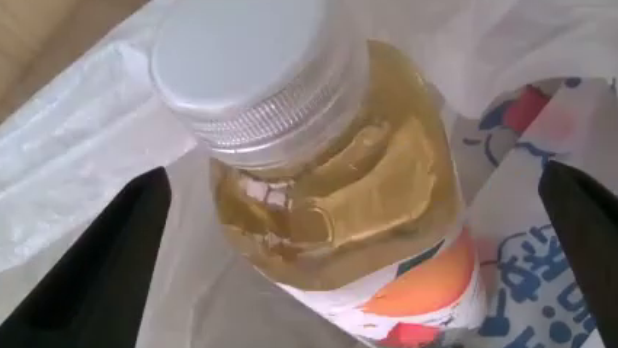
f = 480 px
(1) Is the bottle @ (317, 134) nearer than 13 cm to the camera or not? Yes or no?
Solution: Yes.
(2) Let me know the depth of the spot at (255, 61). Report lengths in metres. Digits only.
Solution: 0.076
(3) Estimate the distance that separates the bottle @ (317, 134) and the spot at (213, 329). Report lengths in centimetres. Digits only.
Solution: 20.1
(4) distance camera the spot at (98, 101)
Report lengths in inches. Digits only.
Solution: 5.5
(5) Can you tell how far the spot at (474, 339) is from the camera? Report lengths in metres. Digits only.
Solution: 0.206
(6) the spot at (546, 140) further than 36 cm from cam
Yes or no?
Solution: No.
